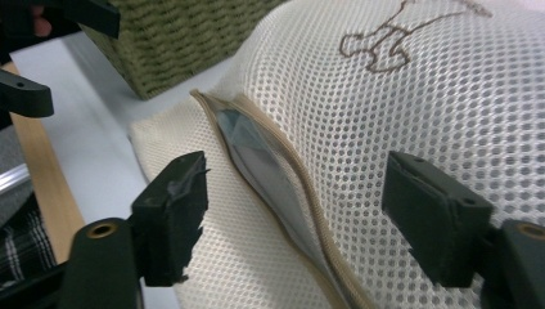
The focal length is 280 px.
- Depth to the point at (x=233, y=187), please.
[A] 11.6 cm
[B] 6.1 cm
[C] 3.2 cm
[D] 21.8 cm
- [D]
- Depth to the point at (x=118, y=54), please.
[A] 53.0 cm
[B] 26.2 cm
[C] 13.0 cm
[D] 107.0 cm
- [B]
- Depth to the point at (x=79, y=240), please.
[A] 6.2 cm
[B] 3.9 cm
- [A]
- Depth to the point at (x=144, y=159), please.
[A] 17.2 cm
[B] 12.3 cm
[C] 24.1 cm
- [C]
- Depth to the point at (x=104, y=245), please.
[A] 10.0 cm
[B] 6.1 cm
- [B]
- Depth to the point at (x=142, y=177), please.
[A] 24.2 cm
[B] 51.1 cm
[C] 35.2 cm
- [A]
